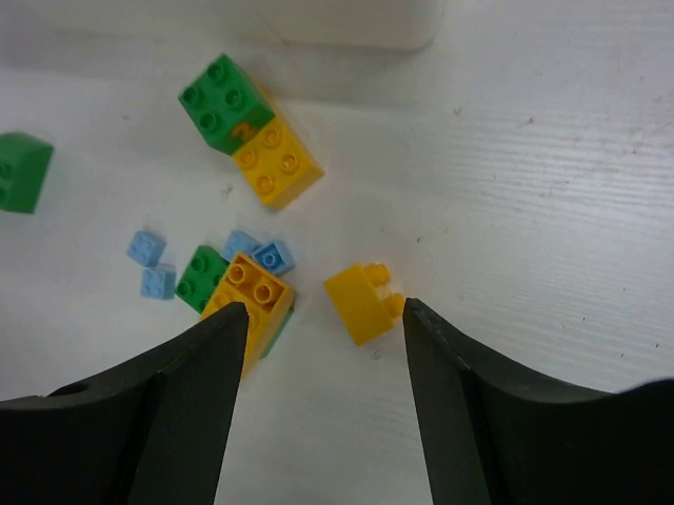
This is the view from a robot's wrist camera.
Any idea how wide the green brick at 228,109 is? 3.3 cm, roughly.
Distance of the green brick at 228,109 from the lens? 18.9 cm.
